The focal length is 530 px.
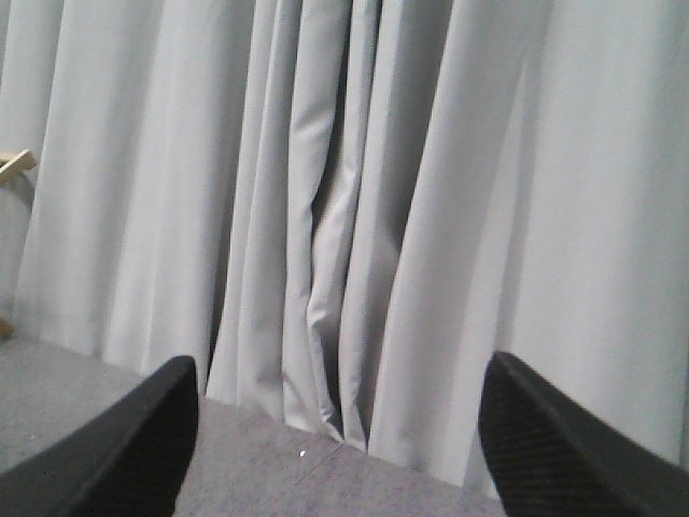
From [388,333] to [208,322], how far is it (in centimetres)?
25.8

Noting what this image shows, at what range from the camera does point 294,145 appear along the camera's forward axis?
0.599 metres

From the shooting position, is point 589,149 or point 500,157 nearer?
point 589,149

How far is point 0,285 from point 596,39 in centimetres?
87.9

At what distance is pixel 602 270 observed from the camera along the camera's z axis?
1.601 feet

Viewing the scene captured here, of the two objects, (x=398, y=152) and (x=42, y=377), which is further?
(x=42, y=377)

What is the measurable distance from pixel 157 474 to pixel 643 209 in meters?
0.484

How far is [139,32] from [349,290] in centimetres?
48.8

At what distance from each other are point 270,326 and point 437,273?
8.56 inches

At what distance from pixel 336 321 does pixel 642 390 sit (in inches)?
11.83

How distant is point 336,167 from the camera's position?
0.601 metres

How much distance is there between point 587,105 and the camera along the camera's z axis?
512 millimetres

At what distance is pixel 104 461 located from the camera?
7.3cm

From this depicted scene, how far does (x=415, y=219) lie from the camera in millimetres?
555

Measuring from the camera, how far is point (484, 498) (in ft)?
1.718

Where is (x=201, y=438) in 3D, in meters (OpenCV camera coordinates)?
(-0.156, 0.204, 0.565)

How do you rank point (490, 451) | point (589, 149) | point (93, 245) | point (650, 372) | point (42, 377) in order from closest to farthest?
point (490, 451) < point (650, 372) < point (589, 149) < point (42, 377) < point (93, 245)

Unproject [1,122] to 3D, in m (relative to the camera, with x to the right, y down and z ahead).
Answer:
(-0.531, -0.191, 0.815)

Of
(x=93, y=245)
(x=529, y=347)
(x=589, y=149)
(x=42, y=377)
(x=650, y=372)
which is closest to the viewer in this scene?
(x=650, y=372)

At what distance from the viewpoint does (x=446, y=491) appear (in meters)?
0.527

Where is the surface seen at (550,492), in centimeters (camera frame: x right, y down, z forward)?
(3.3, 4.0, 8.7)

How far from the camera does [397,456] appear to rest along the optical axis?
0.570 m

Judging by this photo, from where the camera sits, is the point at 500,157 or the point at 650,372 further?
the point at 500,157
